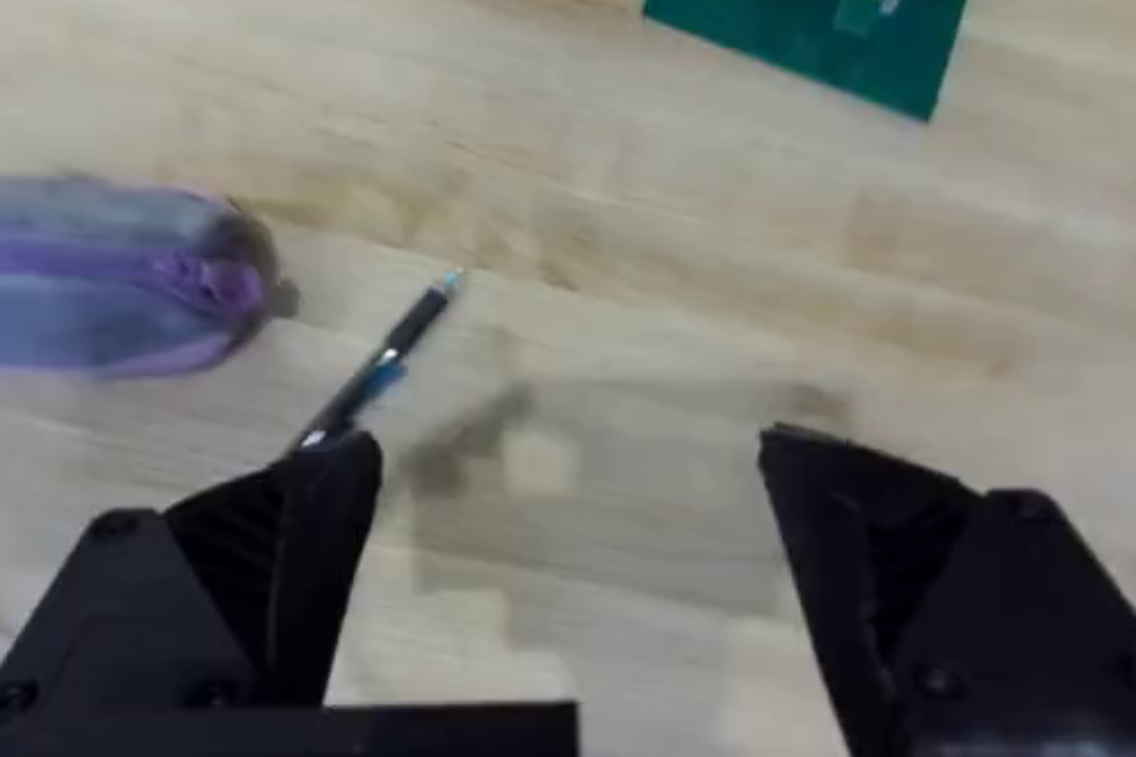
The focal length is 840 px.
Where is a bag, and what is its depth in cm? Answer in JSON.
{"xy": [42, 277], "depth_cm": 29.6}
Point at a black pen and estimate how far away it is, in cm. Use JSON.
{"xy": [375, 370], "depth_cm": 39.1}
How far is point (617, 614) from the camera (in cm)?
40.4
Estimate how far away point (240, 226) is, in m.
0.36
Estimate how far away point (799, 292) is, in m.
0.42
